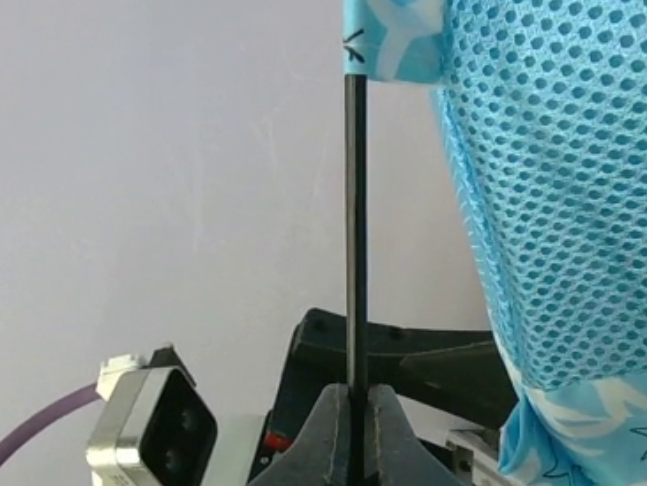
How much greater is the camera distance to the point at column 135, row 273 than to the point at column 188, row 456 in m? approximately 0.36 meters
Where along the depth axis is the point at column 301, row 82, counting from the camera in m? approximately 0.64 meters
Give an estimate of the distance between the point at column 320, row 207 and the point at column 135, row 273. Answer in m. approximately 0.18 meters
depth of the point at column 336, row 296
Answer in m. approximately 0.68 meters
